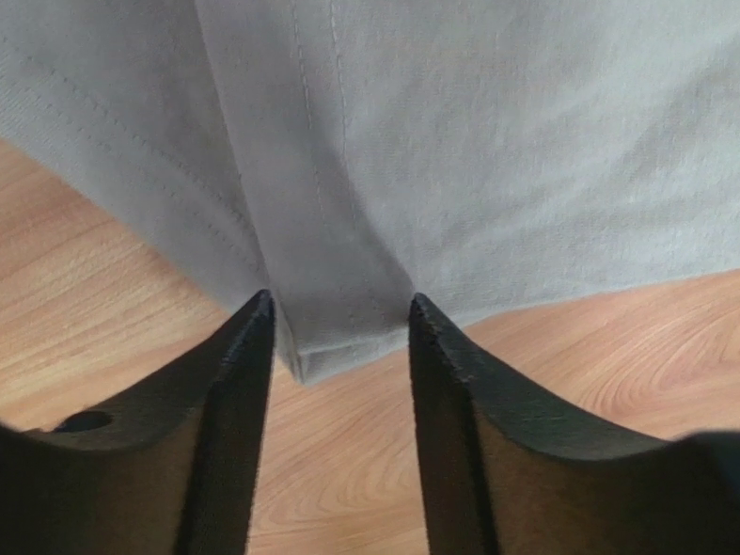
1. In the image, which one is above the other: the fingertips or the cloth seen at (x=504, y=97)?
The cloth seen at (x=504, y=97).
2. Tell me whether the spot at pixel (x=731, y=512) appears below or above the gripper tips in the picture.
Below.
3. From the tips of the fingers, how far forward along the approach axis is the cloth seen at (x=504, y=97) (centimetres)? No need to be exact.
3 centimetres forward.
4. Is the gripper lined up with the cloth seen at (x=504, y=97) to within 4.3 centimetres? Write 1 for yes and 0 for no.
0
